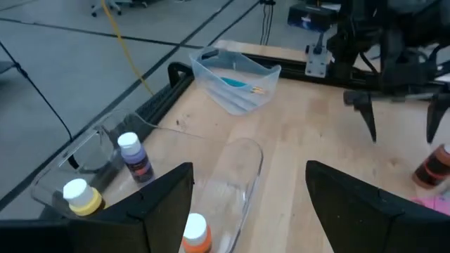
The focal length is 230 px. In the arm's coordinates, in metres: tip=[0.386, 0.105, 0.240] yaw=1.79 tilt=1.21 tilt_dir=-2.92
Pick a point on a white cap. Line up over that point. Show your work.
White cap: at (129, 143)
Where the gripper would land: below the image
Gap right in the image ≈ -0.149 m
Gap up in the image ≈ 0.156 m
Image right, in the arm's axes = (cos(yaw), sin(yaw)) = (cos(1.79), sin(1.79)) = (-0.217, 0.976)
Image up, in the arm's axes = (-sin(yaw), cos(yaw)) = (-0.976, -0.217)
Move = gap right × image right + gap up × image up = -0.149 × (-0.217, 0.976) + 0.156 × (-0.976, -0.217) = (-0.120, -0.179) m
Goal = tip + move = (0.386, 0.105) + (-0.120, -0.179) = (0.266, -0.074) m
Distance to move = √((-0.120)² + (-0.179)²) = 0.216 m
Lined up already (within 0.02 m)? 0.216 ≥ 0.02, so no
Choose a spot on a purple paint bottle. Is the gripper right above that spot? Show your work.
Purple paint bottle: at (135, 157)
Where the gripper would land: below the image
Gap right in the image ≈ -0.145 m
Gap up in the image ≈ 0.151 m
Image right, in the arm's axes = (cos(yaw), sin(yaw)) = (cos(1.79), sin(1.79)) = (-0.217, 0.976)
Image up, in the arm's axes = (-sin(yaw), cos(yaw)) = (-0.976, -0.217)
Move = gap right × image right + gap up × image up = -0.145 × (-0.217, 0.976) + 0.151 × (-0.976, -0.217) = (-0.116, -0.174) m
Goal = tip + move = (0.386, 0.105) + (-0.116, -0.174) = (0.270, -0.069) m
Distance to move = √((-0.116)² + (-0.174)²) = 0.209 m
Lined up (within 0.02 m)? 0.209 ≥ 0.02, so no
